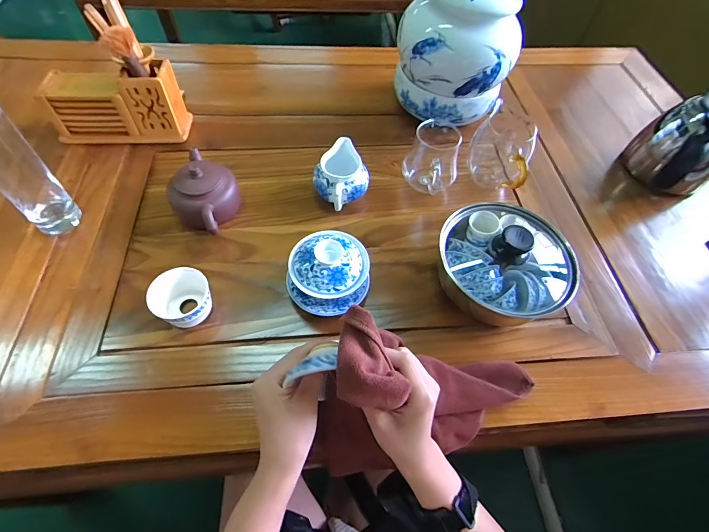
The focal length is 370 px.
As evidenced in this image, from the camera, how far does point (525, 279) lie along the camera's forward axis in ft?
1.421

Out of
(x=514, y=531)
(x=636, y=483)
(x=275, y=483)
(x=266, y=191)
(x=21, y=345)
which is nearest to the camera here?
(x=275, y=483)

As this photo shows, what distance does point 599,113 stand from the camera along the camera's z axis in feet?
2.503

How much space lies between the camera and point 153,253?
19.70 inches

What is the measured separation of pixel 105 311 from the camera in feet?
1.472

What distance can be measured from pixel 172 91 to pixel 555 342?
0.677 meters

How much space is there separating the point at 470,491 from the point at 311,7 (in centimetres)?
175.8

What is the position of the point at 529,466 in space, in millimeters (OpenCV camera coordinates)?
(554, 632, 1154)

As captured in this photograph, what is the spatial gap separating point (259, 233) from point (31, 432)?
32.8 cm

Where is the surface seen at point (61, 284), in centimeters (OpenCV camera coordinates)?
(-37.4, 2.4, 46.6)

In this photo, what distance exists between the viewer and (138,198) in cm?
55.6

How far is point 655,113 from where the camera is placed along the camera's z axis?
2.630 ft

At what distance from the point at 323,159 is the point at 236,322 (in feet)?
0.855

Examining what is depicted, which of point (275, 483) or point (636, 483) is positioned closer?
point (275, 483)

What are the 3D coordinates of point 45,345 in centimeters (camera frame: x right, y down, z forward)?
(-35.9, 9.3, 42.4)

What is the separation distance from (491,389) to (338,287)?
0.671 ft

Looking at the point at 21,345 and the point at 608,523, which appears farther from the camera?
the point at 608,523

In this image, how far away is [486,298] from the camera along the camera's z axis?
1.418 feet

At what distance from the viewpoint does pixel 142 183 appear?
57.3 centimetres

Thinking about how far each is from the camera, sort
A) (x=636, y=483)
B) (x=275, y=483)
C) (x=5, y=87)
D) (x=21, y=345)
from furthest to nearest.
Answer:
(x=636, y=483), (x=5, y=87), (x=21, y=345), (x=275, y=483)

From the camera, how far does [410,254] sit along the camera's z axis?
520 mm

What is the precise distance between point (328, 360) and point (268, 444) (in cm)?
9.7

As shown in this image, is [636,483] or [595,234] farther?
[636,483]
